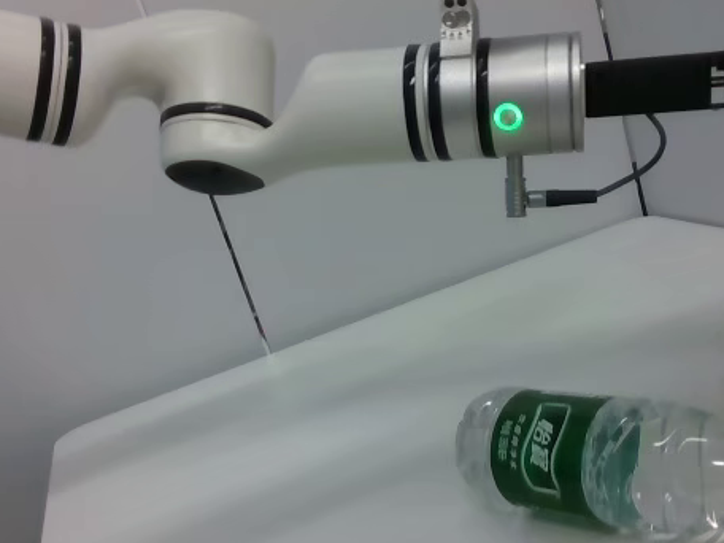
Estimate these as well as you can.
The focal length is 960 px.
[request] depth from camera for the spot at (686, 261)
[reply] 792 millimetres.
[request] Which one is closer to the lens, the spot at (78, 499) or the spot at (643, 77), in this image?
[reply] The spot at (643, 77).
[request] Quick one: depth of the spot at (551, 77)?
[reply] 428 millimetres.
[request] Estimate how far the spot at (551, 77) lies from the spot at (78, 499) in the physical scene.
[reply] 457 millimetres.
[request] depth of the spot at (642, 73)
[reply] 426 millimetres.
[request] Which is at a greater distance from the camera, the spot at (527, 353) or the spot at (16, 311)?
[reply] The spot at (16, 311).
